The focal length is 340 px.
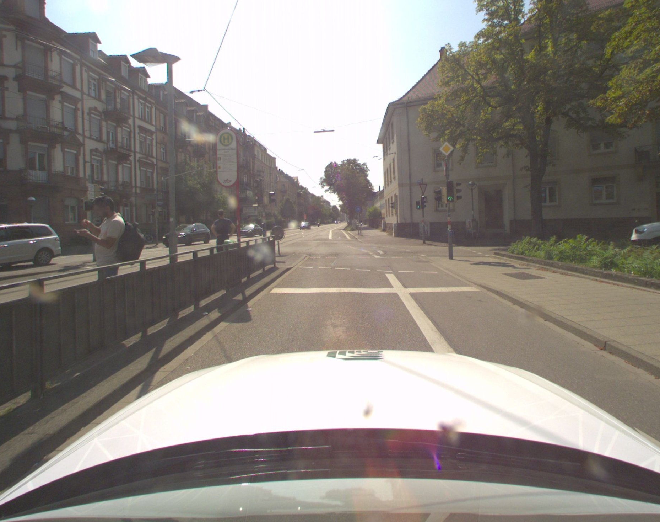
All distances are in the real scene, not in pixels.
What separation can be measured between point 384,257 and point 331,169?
54.0 m

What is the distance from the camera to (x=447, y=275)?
966cm

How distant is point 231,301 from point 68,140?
98.5 ft

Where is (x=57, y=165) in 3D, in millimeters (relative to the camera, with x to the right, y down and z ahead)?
(-20577, -7210, 26837)

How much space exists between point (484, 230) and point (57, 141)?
32049 millimetres

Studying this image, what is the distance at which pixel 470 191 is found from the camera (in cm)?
2404

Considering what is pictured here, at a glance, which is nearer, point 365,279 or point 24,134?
point 365,279

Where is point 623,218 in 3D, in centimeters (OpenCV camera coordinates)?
(1726, -244, 1902)

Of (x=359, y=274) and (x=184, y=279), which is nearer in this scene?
(x=184, y=279)

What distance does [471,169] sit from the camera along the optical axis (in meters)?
23.7

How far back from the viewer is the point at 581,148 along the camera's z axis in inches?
781

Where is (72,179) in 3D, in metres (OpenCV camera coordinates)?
(-20.48, -6.51, 28.27)

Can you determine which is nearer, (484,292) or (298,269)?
(484,292)

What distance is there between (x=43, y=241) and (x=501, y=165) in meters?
25.5

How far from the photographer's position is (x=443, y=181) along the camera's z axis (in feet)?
81.3

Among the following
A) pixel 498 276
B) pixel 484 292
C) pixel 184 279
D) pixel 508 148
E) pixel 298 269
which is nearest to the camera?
pixel 184 279

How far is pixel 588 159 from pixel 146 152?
4050cm

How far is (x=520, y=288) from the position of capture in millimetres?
7011

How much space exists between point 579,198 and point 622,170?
2629 millimetres

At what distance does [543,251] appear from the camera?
9.98 m

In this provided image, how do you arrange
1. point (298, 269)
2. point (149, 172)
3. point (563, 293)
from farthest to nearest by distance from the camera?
1. point (149, 172)
2. point (298, 269)
3. point (563, 293)

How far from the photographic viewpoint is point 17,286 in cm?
1002

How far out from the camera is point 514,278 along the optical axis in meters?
8.29
